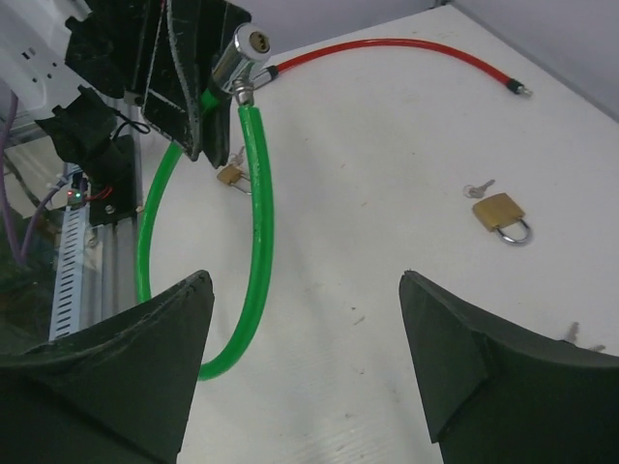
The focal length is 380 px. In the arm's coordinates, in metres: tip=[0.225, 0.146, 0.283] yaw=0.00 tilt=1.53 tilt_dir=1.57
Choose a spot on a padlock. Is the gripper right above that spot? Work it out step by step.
Padlock: at (497, 212)
Where the gripper would land: (342, 418)
Error right in the picture ≈ 0.203 m
Error up in the picture ≈ 0.223 m
Picture right, in the arm's axes = (cos(yaw), sin(yaw)) = (cos(0.00), sin(0.00)) = (1.000, 0.000)
Picture up, in the arm's axes = (-sin(yaw), cos(yaw)) = (0.000, 1.000)
Move = error right × picture right + error up × picture up = 0.203 × (1.000, 0.000) + 0.223 × (0.000, 1.000) = (0.203, 0.223) m
Target = tip + move = (0.225, 0.146) + (0.203, 0.223) = (0.428, 0.369) m
Distance to move = √(0.203² + 0.223²) = 0.302 m
Lined up (within 0.02 m)? 0.302 ≥ 0.02, so no
